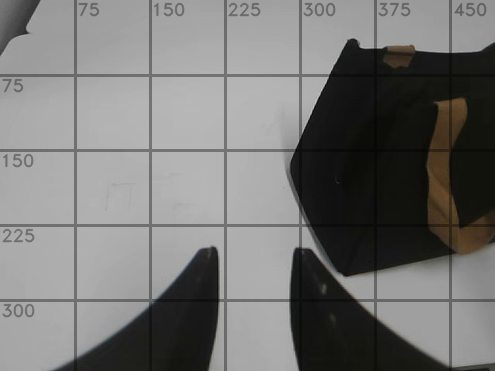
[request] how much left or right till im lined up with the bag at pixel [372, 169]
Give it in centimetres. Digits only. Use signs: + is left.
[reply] -9.6
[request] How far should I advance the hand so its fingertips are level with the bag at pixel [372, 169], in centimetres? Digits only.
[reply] 19.0
